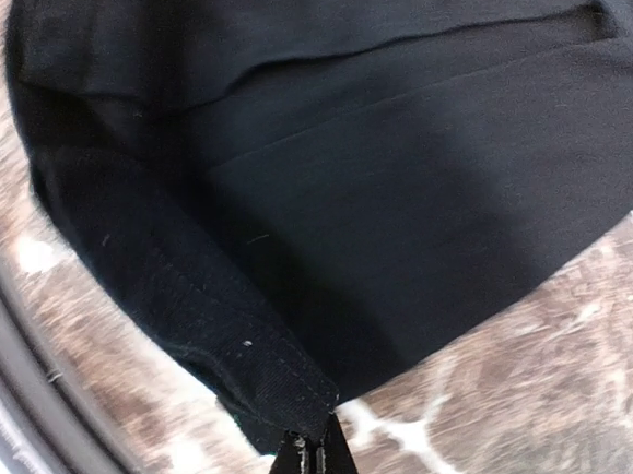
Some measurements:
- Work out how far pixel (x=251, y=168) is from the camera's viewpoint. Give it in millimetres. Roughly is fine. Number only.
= 161
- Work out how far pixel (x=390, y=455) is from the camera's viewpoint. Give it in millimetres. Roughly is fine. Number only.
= 162
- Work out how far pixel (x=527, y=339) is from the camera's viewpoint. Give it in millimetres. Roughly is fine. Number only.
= 176
